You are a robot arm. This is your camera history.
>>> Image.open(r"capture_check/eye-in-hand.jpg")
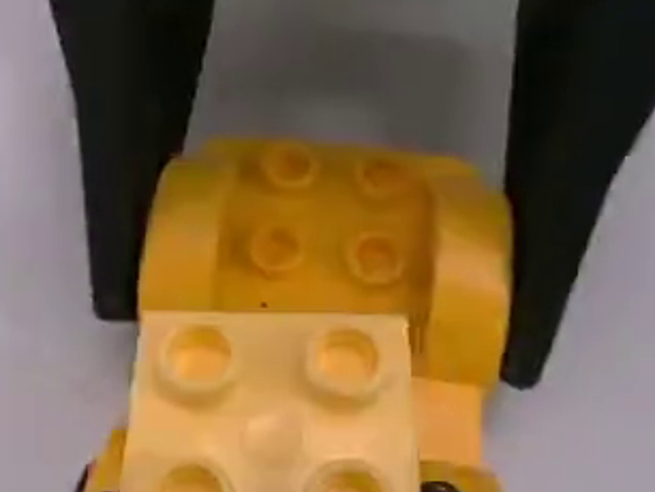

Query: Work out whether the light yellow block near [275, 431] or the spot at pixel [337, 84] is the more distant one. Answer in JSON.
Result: {"estimate": "spot at pixel [337, 84]"}
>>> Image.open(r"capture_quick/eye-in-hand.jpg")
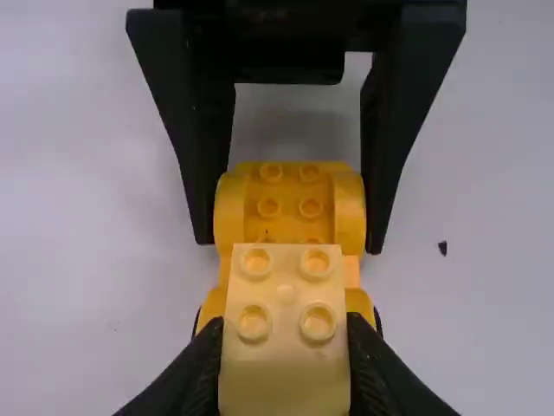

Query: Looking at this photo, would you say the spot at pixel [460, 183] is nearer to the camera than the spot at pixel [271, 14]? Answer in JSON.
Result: {"estimate": false}
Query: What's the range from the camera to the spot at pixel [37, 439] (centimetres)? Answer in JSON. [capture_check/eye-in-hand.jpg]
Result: {"estimate_cm": 14.1}
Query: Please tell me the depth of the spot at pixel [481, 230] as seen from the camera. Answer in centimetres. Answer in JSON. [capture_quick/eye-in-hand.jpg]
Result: {"estimate_cm": 15.4}
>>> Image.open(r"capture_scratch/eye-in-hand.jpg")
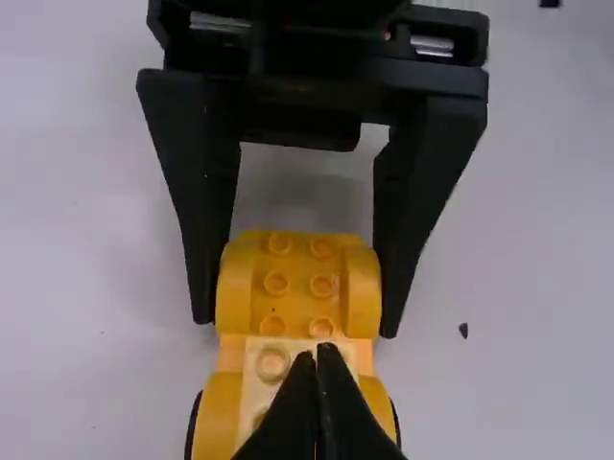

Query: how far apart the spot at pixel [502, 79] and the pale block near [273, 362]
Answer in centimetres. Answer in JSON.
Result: {"estimate_cm": 24.4}
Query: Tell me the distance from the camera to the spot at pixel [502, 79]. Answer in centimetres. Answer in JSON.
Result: {"estimate_cm": 25.3}
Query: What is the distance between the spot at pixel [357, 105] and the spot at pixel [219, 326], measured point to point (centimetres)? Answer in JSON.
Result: {"estimate_cm": 8.5}
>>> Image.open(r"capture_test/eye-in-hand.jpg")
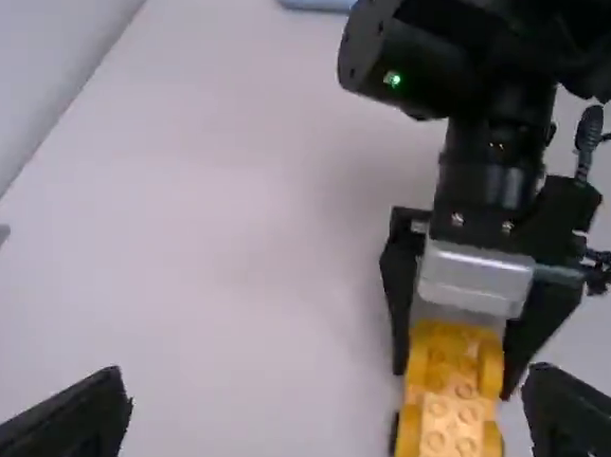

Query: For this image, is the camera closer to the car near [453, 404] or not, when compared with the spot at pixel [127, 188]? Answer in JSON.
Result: {"estimate": true}
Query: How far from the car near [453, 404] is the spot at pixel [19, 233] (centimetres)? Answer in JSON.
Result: {"estimate_cm": 37.1}
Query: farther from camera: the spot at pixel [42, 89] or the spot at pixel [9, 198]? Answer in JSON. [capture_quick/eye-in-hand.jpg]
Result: {"estimate": "spot at pixel [42, 89]"}
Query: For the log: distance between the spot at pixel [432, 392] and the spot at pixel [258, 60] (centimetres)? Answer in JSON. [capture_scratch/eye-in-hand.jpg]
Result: {"estimate_cm": 12.9}
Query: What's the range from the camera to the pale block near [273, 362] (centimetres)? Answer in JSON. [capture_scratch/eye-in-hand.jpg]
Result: {"estimate_cm": 11.4}
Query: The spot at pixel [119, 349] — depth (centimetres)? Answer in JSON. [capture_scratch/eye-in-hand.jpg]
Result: {"estimate_cm": 13.7}
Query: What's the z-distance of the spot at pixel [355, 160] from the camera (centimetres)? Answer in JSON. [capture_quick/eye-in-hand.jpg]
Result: {"estimate_cm": 17.2}
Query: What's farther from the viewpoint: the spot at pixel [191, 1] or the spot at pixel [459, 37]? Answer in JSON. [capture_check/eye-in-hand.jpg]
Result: {"estimate": "spot at pixel [459, 37]"}
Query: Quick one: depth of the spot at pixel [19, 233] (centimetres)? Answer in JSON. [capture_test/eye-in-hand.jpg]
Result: {"estimate_cm": 36.6}
